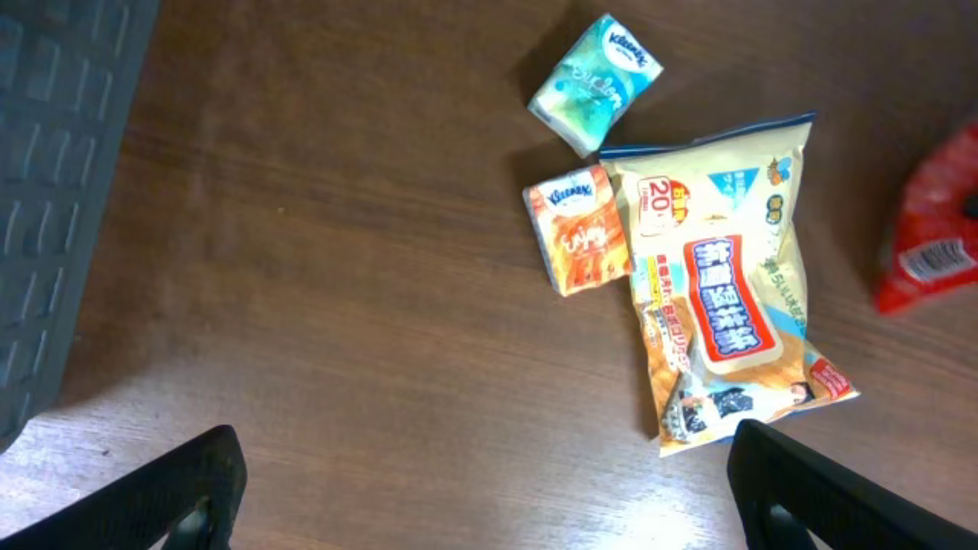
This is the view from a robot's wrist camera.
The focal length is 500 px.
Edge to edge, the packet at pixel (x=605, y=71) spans 5 cm.
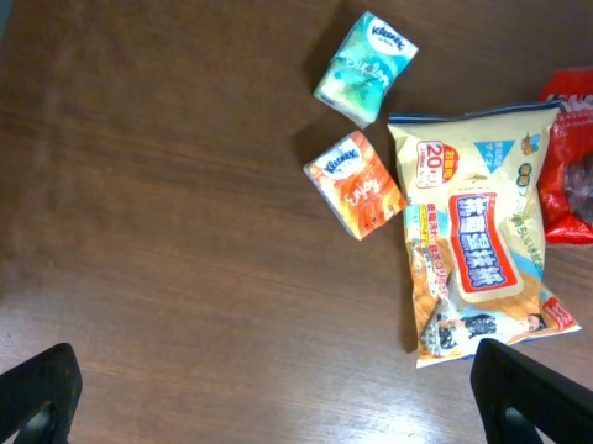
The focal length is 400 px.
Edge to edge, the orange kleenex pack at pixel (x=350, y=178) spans 5 cm.
